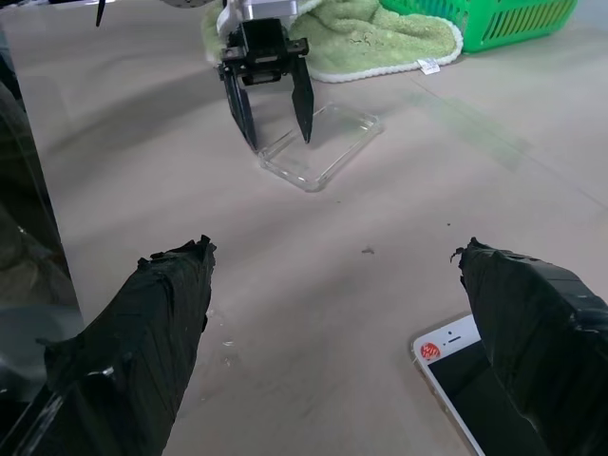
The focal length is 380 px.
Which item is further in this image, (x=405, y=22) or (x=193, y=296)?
(x=405, y=22)

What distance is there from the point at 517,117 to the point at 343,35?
0.704 ft

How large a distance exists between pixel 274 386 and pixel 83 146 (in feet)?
0.85

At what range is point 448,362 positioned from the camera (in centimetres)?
20.6

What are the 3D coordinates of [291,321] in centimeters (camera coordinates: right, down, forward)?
(-0.5, 5.7, 22.6)

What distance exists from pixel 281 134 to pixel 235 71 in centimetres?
6.7

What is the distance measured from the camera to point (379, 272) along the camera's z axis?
25.0cm

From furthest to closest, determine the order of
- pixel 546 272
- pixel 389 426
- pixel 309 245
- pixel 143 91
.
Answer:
pixel 143 91
pixel 309 245
pixel 389 426
pixel 546 272

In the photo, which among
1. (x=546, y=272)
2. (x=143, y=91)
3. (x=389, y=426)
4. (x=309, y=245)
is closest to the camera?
(x=546, y=272)

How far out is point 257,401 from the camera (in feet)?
0.64

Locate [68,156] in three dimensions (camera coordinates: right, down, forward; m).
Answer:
(-0.193, -0.060, 0.311)

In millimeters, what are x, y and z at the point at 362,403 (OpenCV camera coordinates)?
(33, 92, 196)

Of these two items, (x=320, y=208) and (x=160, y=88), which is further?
(x=160, y=88)

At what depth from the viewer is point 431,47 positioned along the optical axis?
447 millimetres

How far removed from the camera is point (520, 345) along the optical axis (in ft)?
0.24

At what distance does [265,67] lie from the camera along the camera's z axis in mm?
327

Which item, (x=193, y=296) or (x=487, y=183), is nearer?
(x=193, y=296)

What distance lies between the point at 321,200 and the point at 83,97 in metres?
0.27

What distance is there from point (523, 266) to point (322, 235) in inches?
7.79

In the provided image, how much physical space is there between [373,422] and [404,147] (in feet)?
0.78

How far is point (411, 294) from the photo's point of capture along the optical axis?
0.783 ft

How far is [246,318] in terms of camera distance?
0.745 ft

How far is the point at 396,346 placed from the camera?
21.7 cm
